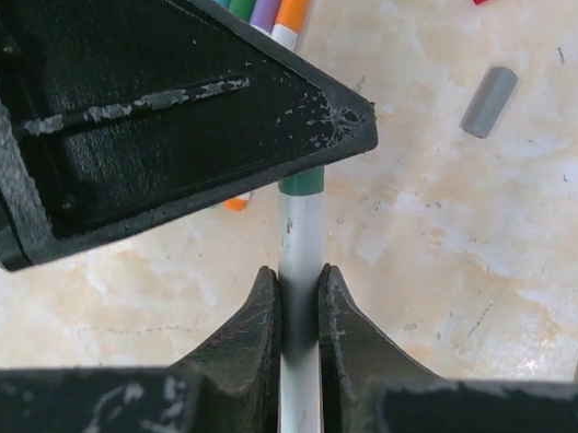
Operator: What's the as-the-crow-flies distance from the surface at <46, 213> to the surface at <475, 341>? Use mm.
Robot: 186 millimetres
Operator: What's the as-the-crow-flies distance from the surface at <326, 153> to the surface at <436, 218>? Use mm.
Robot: 116 millimetres
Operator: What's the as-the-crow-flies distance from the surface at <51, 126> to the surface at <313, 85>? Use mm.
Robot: 57 millimetres
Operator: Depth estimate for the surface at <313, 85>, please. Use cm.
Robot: 11.3 centimetres
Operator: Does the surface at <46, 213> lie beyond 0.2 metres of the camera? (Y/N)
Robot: N
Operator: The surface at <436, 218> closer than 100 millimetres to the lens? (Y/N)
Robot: N
